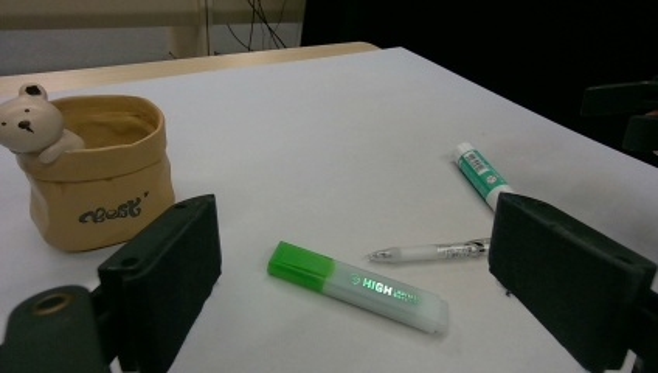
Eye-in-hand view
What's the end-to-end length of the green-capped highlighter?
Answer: 12.0 cm
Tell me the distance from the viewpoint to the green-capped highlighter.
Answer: 21.5 cm
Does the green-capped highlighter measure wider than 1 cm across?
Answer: Yes
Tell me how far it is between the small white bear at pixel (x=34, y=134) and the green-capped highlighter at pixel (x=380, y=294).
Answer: 20.4 cm
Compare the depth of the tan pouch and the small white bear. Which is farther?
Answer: The tan pouch
